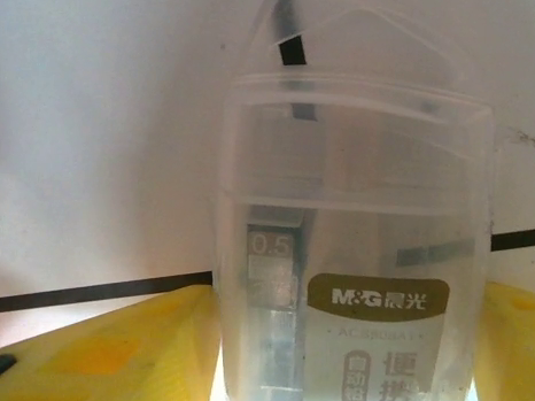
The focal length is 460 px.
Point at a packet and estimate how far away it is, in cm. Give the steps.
Pixel: (354, 239)
Endpoints: (219, 194), (489, 207)
Apparent size = sqrt((489 - 219)^2 + (207 - 194)^2) = 270 px
Physical size ≈ 4.7 cm
Depth = focal length * physical size / apparent size = 460 * 4.7 / 270 = 8.0 cm
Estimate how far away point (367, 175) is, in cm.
7.4
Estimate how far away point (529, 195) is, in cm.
8.2
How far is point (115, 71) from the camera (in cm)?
7.6
